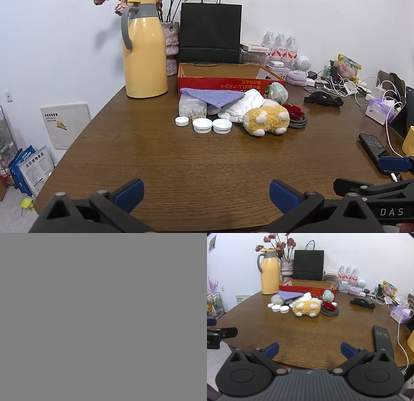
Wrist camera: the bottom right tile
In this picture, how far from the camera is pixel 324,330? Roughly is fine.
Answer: 31 centimeters
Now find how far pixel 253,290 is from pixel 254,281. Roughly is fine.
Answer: 12 centimeters
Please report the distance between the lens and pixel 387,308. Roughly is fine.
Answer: 55 centimeters
